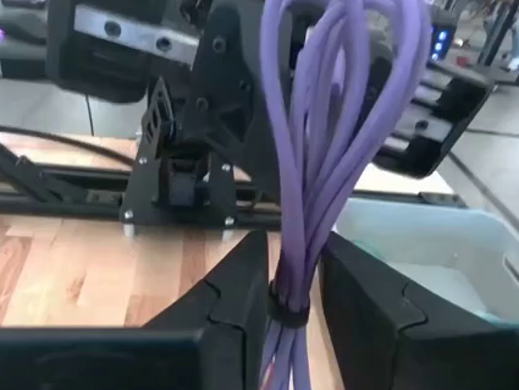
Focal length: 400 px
Q: Relative to where the hand is now, is the white bin located at column 448, row 245 left or right?
A: Right
Q: Is the white bin located at column 448, row 245 still farther away than 10 cm along the line the tool tip is pointing?
A: Yes
